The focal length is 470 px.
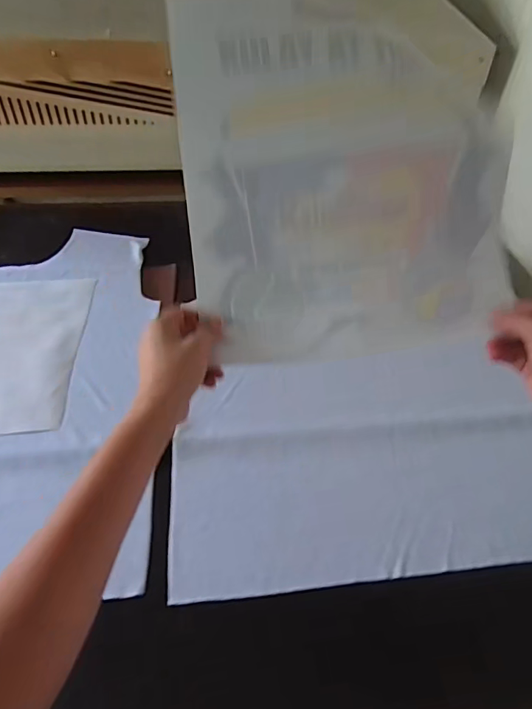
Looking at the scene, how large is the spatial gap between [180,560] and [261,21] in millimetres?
546

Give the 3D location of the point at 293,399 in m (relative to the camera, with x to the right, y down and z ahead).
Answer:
(0.039, 0.064, 0.663)

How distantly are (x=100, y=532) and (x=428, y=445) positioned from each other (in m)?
0.453

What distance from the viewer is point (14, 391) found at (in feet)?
2.235

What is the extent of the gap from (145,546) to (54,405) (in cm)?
25.5

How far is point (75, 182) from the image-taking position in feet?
3.966

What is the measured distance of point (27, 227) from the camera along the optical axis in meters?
0.998

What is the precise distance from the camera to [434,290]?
468mm

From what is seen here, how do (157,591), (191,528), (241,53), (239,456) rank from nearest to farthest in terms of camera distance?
1. (241,53)
2. (157,591)
3. (191,528)
4. (239,456)

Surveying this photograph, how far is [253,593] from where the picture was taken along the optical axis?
0.505 m

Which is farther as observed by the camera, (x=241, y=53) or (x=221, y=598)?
(x=221, y=598)

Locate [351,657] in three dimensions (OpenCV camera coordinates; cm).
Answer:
(9.0, 31.8, 49.6)

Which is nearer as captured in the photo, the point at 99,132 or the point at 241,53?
the point at 241,53

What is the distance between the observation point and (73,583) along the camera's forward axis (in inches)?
11.93

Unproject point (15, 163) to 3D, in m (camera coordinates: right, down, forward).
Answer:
(-0.579, -0.442, 1.078)

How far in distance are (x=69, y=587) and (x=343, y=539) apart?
334 mm

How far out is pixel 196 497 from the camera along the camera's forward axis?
22.74 inches

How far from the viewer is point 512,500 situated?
584 millimetres

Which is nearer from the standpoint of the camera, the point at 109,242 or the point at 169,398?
the point at 169,398

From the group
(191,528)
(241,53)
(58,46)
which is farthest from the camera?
(58,46)

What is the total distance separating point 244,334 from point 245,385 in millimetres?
220

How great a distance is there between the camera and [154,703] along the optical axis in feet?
1.443

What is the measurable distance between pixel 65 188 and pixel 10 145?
0.580 ft
